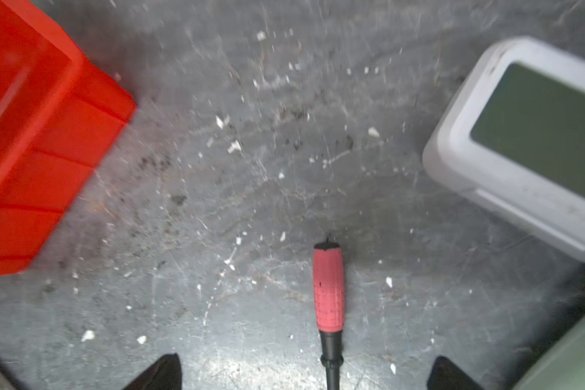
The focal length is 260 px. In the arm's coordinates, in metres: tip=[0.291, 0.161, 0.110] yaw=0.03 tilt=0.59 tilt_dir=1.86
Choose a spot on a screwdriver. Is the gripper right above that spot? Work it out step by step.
Screwdriver: at (329, 290)
Where the gripper would land: (322, 312)
Error right in the picture ≈ 0.005 m
Error up in the picture ≈ 0.014 m
Picture right, in the arm's axes = (cos(yaw), sin(yaw)) = (cos(0.03), sin(0.03)) = (1.000, 0.030)
Picture up, in the arm's axes = (-sin(yaw), cos(yaw)) = (-0.030, 1.000)
Move = error right × picture right + error up × picture up = 0.005 × (1.000, 0.030) + 0.014 × (-0.030, 1.000) = (0.005, 0.014) m
Goal = tip + move = (0.291, 0.161) + (0.005, 0.014) = (0.296, 0.175) m
Length of the move = √(0.005² + 0.014²) = 0.015 m
Lined up (within 0.02 m)? 0.015 < 0.02, so yes
